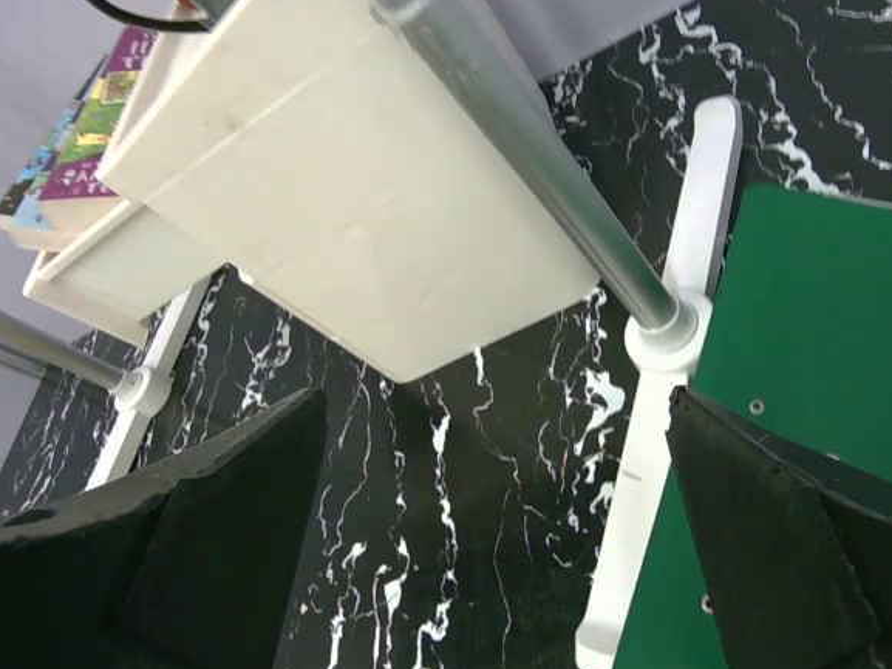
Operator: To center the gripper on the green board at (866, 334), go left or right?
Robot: right
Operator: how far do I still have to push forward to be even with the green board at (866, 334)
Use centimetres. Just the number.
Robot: 7.9
